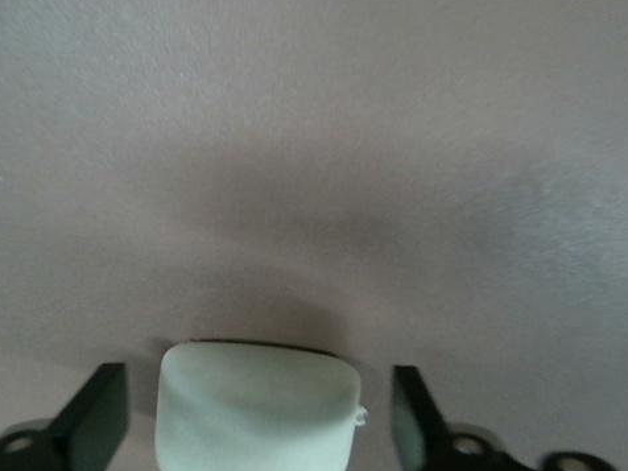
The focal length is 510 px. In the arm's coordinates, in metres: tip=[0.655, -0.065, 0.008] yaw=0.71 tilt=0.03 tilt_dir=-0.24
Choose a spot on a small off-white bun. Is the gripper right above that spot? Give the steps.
Small off-white bun: at (257, 424)
Where the gripper would land: (258, 400)
Error right in the image: about 0.001 m
Error up in the image: about 0.006 m (measured parallel to the ground, though from here the point appears below the landing spot)
Image right, in the arm's axes = (cos(yaw), sin(yaw)) = (cos(0.71), sin(0.71)) = (0.758, 0.652)
Image up, in the arm's axes = (-sin(yaw), cos(yaw)) = (-0.652, 0.758)
Move = error right * image right + error up * image up = 0.001 * (0.758, 0.652) + 0.006 * (-0.652, 0.758) = (-0.003, 0.005) m
New position = tip + move = (0.655, -0.065) + (-0.003, 0.005) = (0.652, -0.060) m
Length of the move = sqrt((-0.003)^2 + 0.005^2) = 0.006 m
Lined up (within 0.02 m)? 0.006 < 0.02, so yes
